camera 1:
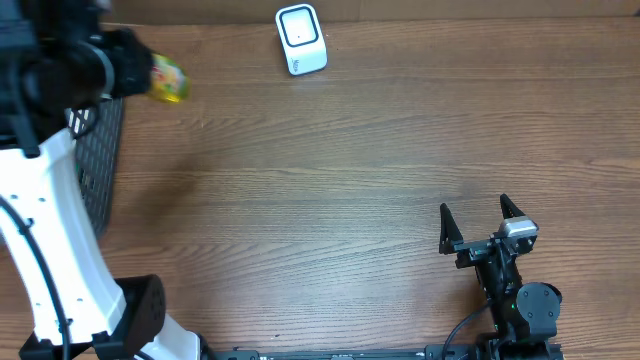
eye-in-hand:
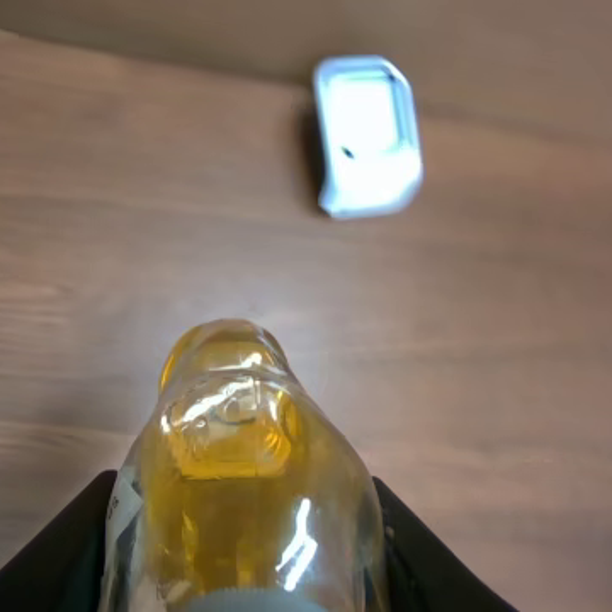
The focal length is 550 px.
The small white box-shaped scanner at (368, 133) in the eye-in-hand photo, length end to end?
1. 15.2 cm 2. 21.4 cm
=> 1
